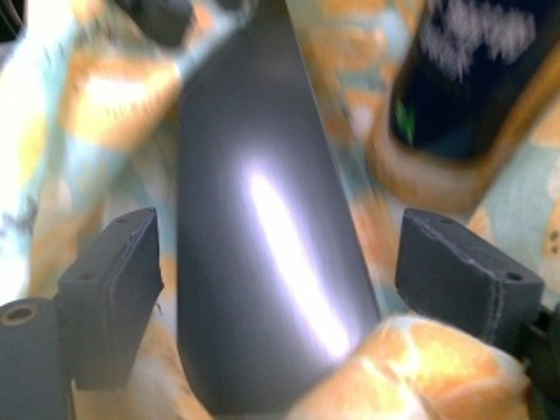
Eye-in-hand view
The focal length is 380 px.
How far does the surface at (249, 396) sit from the surface at (419, 86), in metres?
about 0.114 metres
What distance separates the surface at (419, 86) from the camera, in metres?
about 0.135 metres
Check the photo: how much farther is the surface at (219, 189) than the surface at (210, 370), in metres?
about 0.021 metres
Let me know the depth of the surface at (114, 28). [metres]
about 0.136 metres
Could you check which is nearer to the camera, the surface at (249, 396) or the surface at (427, 39)?
the surface at (249, 396)
Now find how far the surface at (424, 177) is from the surface at (219, 189). [metres]
about 0.093 metres
I want to know how far the surface at (424, 177) is from the camera. [metres]
about 0.154 metres
how far is the surface at (114, 28) from the surface at (427, 39) in real life
[metres]
about 0.109 metres
